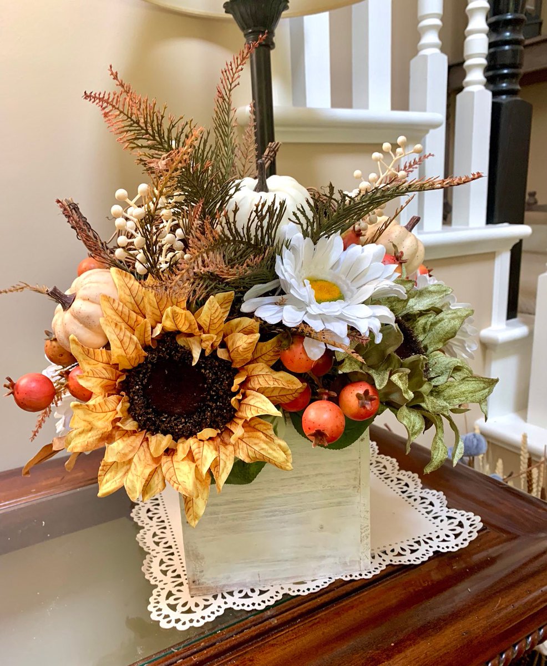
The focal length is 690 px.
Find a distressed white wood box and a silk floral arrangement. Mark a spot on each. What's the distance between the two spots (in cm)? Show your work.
Distressed white wood box: pixel (284, 522), depth ≈ 55.8 cm
Silk floral arrangement: pixel (243, 313), depth ≈ 51.8 cm
Gap across the image ≈ 17.0 cm
Depth gap = 55.8 − 51.8 = 4.0 cm
Total distance = √(gap across the image² + depth gap²) = √(17.0² + 4.0²) = 17.5 cm
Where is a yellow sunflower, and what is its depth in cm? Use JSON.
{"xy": [177, 396], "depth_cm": 48.7}
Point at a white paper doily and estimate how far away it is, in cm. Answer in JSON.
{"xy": [392, 543], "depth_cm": 61.6}
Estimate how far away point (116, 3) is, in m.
0.76
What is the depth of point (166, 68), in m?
0.80
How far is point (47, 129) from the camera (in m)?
0.74
